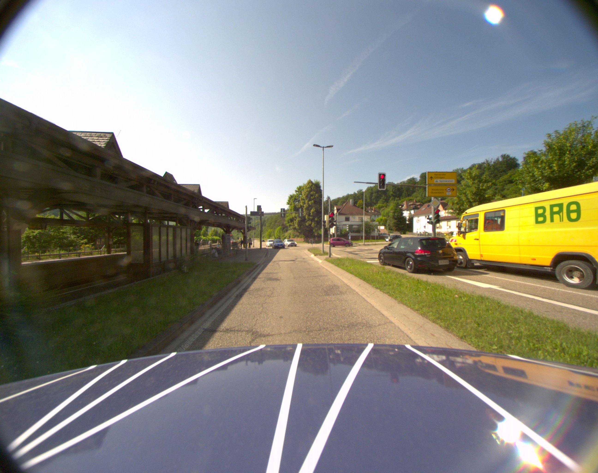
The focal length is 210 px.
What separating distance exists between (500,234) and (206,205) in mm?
20303

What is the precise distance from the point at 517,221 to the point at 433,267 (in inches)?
115

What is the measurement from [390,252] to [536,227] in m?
4.75

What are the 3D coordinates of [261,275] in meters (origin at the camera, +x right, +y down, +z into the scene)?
(-1.76, 1.67, 9.50)

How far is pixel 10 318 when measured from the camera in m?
3.06

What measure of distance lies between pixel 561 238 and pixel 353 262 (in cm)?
714

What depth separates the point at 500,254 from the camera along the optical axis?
7.44m

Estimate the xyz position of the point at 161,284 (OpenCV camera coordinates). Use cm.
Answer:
(-467, 153, 708)

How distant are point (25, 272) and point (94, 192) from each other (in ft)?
52.3

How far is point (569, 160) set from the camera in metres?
12.9

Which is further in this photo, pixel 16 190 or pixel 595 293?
pixel 595 293

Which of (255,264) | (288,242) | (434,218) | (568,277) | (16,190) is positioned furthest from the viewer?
(434,218)

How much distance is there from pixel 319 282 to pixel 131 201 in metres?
6.82

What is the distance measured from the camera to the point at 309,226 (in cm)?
5449

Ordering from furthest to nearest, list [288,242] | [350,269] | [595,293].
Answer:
[288,242], [350,269], [595,293]

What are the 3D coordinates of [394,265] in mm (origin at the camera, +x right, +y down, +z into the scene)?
(4293, 1237, 9587)

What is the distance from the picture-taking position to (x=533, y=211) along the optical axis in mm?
6501

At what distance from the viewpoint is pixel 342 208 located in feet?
208

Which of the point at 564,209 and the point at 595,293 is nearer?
the point at 595,293

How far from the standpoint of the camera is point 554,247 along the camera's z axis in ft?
19.4

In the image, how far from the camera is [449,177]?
52.8ft

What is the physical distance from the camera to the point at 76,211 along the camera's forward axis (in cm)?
811

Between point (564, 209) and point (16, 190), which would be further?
point (564, 209)
